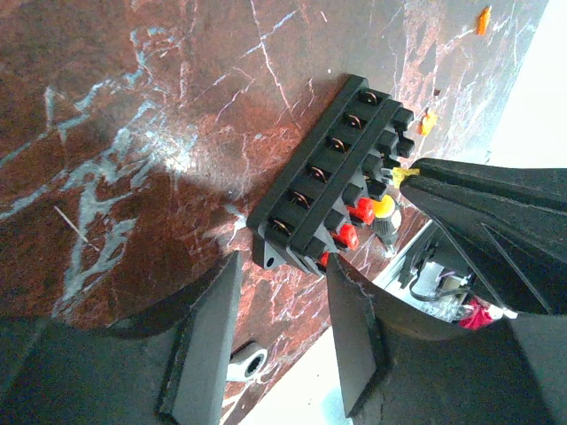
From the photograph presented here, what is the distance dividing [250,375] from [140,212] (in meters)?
0.139

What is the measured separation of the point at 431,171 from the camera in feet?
0.498

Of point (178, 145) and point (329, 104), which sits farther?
point (329, 104)

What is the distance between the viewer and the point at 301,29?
0.131m

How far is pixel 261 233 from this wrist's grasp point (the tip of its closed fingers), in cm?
1.1

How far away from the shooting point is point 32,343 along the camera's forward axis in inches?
1.29

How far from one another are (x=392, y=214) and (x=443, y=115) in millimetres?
146

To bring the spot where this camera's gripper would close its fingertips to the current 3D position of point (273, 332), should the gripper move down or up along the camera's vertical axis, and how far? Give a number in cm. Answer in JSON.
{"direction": "down", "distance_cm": 5.9}

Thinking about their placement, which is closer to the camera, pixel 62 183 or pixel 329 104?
pixel 62 183

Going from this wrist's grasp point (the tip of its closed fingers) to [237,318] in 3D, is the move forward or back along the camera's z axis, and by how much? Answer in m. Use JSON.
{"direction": "forward", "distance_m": 0.032}

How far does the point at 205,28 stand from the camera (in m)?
0.100

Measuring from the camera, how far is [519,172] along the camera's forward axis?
13.2 centimetres

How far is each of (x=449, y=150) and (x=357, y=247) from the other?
0.661ft

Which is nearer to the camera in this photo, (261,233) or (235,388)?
(261,233)

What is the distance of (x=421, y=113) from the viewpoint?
0.274 metres

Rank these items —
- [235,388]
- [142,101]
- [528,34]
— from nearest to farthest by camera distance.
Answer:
[142,101]
[235,388]
[528,34]

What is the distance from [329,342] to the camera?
334 millimetres

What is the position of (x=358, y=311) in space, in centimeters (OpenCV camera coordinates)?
(1.8, 2.4, 8.5)

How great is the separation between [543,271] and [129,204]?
0.154 m

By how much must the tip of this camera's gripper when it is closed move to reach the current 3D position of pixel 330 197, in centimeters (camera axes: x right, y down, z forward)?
(2.7, -2.5, 0.3)

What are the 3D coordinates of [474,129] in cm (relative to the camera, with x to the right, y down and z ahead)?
(25.3, -11.2, 45.9)

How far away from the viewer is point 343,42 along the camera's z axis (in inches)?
6.07

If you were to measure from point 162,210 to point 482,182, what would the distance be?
12.2 centimetres

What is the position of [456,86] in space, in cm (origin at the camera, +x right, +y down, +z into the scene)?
(15.9, -11.8, 31.8)

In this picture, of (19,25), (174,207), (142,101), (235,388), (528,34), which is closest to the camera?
(19,25)

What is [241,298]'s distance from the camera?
0.176 m

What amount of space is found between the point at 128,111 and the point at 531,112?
720mm
